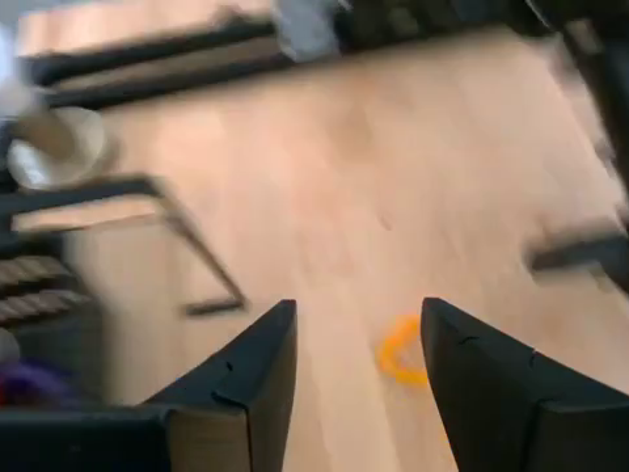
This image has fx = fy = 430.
sensor-to-spot at <205, 331> distance (centimeters) = 33.6
farther from lens, the spot at <447, 112> or the spot at <20, 366> = spot at <447, 112>
the spot at <397, 53> depth (from camera) (centimeters) = 45.3
closer: the spot at <467, 291> or the spot at <28, 400> = spot at <28, 400>
the spot at <209, 26> range from camera (centimeters) = 47.5
3D dist the spot at <467, 291> to the spot at <447, 112> (centimeters) = 18.3
distance the spot at <205, 331> to the spot at <20, 366> (centimeters) = 15.7
